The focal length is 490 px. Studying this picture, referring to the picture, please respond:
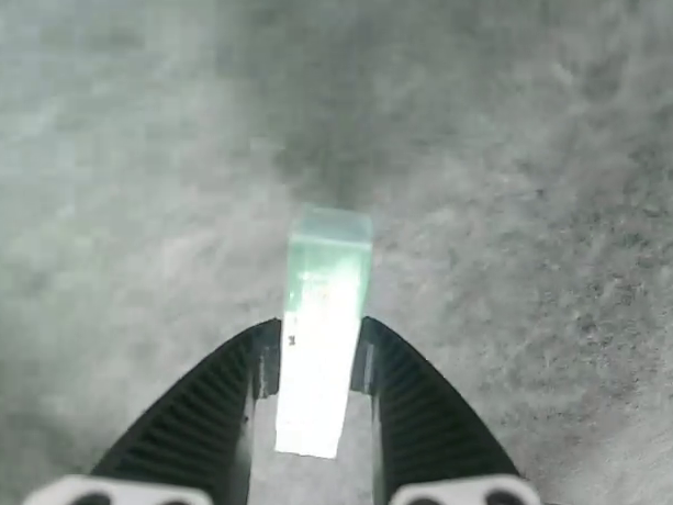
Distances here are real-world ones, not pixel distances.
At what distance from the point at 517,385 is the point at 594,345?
0.108 ft

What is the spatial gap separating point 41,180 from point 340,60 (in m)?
0.091

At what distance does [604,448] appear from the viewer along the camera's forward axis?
0.220 m

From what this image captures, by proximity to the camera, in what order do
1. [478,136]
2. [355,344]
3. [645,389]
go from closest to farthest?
[355,344] < [478,136] < [645,389]

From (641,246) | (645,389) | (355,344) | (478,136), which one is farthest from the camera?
(645,389)

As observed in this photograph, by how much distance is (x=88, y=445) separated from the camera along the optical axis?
0.678ft

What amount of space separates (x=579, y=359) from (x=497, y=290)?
5.1 centimetres

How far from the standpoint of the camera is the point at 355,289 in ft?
0.369

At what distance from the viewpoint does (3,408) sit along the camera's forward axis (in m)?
0.194

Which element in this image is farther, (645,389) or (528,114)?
(645,389)

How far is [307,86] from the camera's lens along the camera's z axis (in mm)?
130

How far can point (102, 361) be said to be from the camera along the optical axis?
182 millimetres

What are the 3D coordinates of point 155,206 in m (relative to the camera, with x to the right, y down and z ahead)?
(-0.054, -0.013, 0.148)

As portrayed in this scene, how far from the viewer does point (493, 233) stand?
0.157 meters

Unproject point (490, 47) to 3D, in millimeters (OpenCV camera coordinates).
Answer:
(39, -52, 126)

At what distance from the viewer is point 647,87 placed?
0.133m

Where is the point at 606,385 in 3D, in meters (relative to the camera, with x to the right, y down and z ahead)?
(0.109, 0.054, 0.198)

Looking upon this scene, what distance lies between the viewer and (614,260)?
165mm

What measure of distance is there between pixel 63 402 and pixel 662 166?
0.224m

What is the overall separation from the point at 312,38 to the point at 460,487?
10.4 centimetres

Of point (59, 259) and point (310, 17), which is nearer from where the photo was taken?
point (310, 17)

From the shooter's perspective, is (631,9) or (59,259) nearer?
(631,9)

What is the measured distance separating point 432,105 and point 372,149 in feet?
0.065
